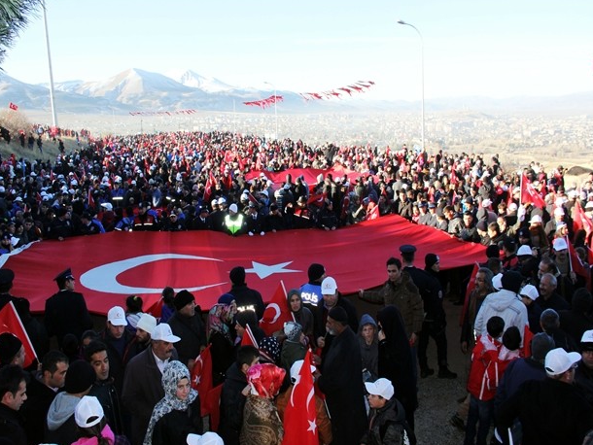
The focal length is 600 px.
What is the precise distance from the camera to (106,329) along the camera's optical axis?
221 inches

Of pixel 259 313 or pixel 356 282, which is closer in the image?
pixel 259 313

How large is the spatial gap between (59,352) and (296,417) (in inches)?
75.2

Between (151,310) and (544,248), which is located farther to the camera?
(544,248)

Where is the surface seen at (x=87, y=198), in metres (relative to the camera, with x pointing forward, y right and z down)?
(16.41, -5.71, -0.65)

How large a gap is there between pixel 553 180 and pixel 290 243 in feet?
32.0

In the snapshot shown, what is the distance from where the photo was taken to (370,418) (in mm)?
4283

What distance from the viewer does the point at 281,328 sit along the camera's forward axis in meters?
6.08

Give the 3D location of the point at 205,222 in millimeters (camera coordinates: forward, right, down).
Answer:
(11674, -1768, -10)

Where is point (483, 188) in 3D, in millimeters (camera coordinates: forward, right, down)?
(14774, 4588, -823)

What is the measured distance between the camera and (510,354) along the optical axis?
5095mm

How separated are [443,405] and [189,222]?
7008mm

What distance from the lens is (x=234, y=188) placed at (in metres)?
19.3

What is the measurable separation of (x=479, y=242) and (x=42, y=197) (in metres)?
11.9

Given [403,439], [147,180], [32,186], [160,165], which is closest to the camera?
[403,439]

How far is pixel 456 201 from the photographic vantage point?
44.0ft

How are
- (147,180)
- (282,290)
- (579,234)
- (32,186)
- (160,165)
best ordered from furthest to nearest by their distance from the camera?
(160,165), (147,180), (32,186), (579,234), (282,290)

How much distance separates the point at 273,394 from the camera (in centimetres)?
409

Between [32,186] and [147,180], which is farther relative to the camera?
[147,180]

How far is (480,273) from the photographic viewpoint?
21.7 feet

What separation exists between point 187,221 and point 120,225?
1.50 metres

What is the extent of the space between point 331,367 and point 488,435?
81.8 inches

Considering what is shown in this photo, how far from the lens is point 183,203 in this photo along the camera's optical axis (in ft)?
47.5
